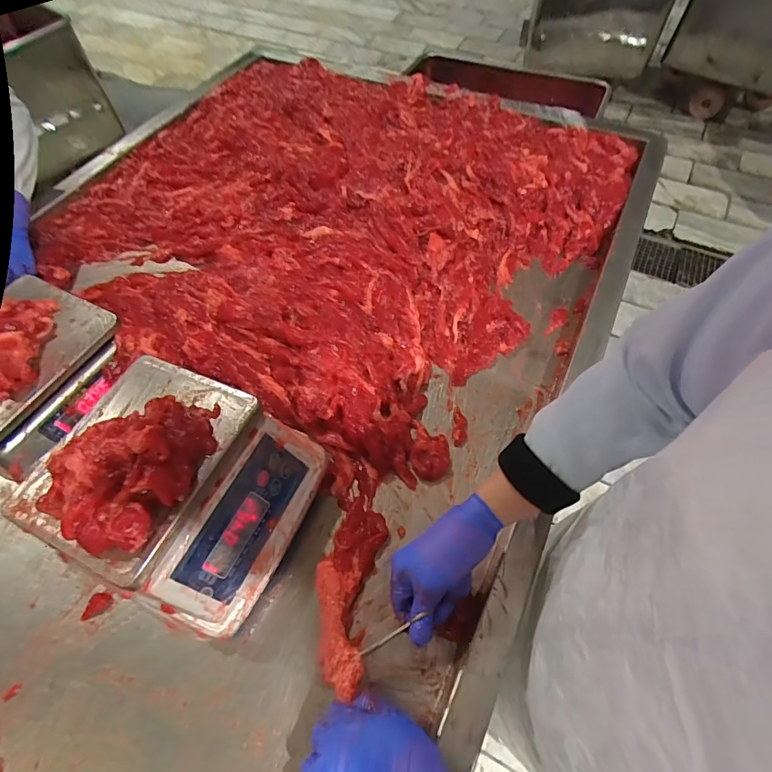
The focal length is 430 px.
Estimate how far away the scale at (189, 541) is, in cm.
47.5
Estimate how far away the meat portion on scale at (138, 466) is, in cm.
41.6
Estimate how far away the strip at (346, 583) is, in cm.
50.1
